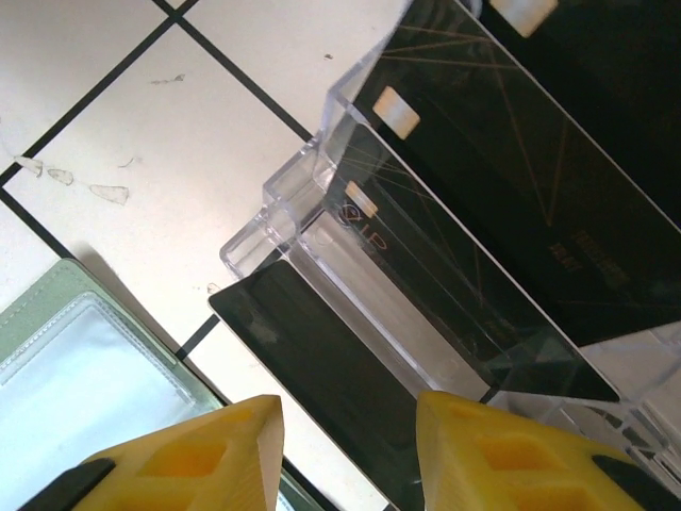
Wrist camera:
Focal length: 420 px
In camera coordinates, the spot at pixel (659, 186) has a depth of 3.2 in.
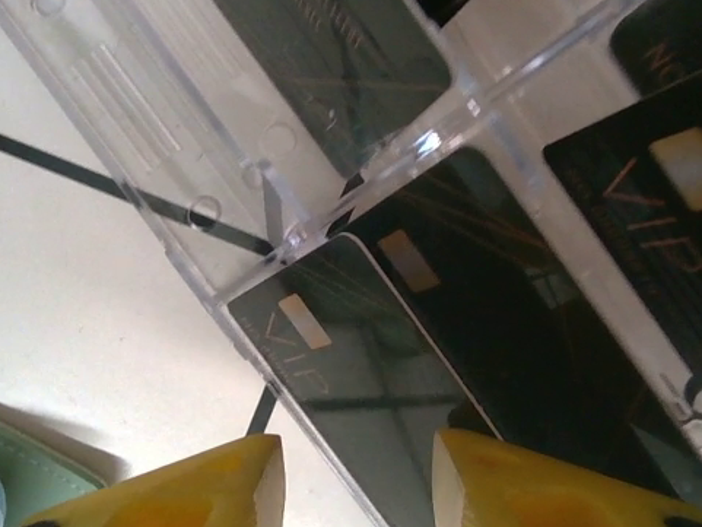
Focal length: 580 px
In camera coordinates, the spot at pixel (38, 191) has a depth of 5.4 in.
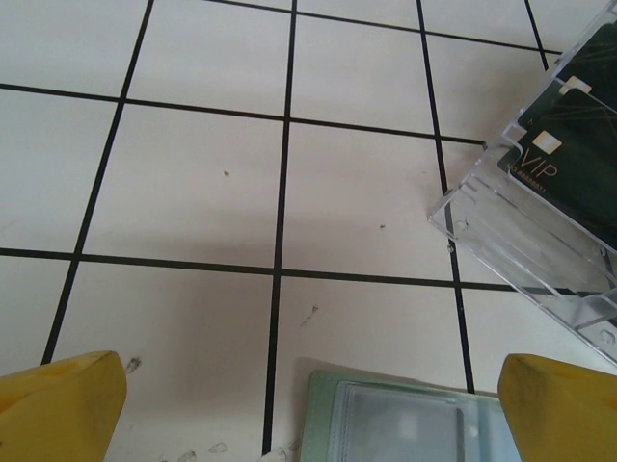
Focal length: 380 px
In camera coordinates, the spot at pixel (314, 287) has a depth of 7.8 in.
